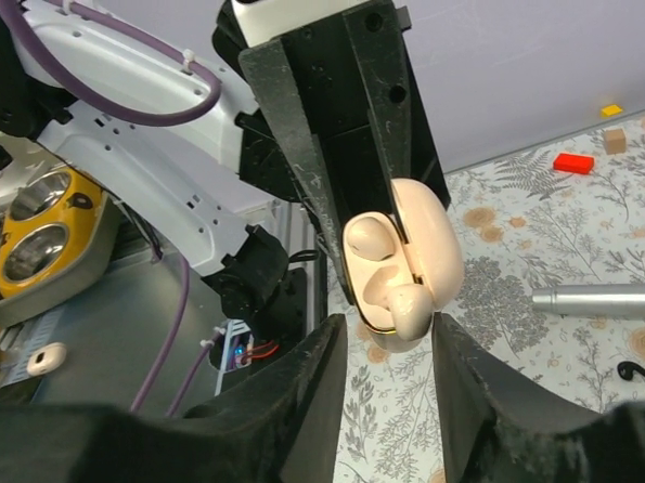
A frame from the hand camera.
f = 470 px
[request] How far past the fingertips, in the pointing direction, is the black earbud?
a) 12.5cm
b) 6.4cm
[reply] a
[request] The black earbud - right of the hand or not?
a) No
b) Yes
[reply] b
